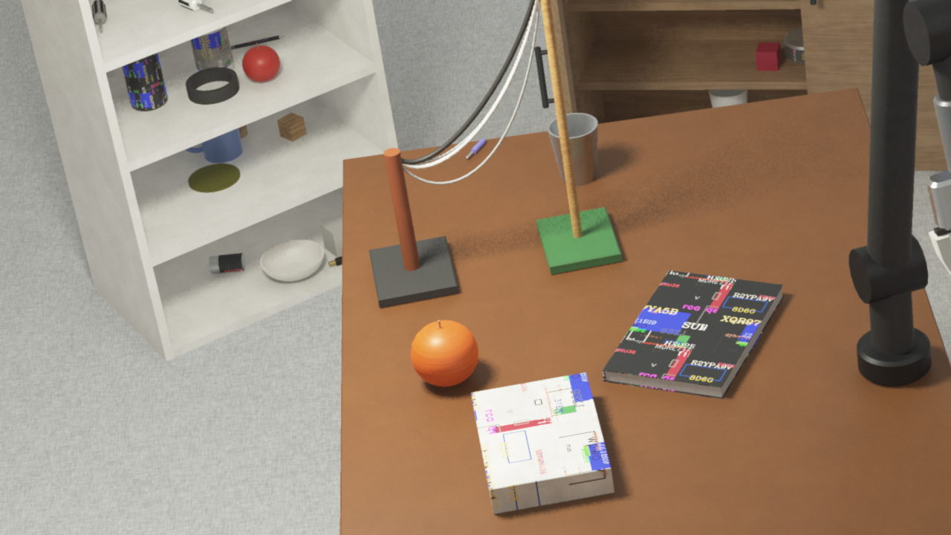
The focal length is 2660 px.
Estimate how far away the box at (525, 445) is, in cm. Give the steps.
Actual size ≈ 13.9 cm
Endpoints: (482, 453), (601, 432)
Size in pixels = √((601 − 482)² + (453 − 432)²) = 121 px
Depth = focal length × actual size / size in pixels = 2660 × 13.9 / 121 = 305.6 cm
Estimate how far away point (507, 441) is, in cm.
306.0
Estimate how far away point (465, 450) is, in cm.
311.7
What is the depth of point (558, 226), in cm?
348.0
